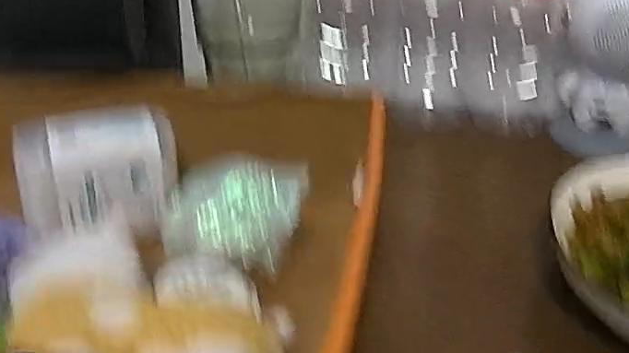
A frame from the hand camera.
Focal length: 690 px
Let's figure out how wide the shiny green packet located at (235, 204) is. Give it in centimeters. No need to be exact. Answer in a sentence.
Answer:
To fit around the shiny green packet located at (235, 204), the fingers should spread 6 centimeters.
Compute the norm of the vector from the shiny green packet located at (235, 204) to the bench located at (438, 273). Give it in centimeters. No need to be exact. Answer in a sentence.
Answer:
From the shiny green packet located at (235, 204) to the bench located at (438, 273) it is 12 centimeters.
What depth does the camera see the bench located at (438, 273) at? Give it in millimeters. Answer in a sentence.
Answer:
Measured from the camera, the bench located at (438, 273) is 350 millimeters away.
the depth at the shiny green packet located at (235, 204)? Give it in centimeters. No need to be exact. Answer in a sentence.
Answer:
The z-distance from the camera to the shiny green packet located at (235, 204) is 31 centimeters.
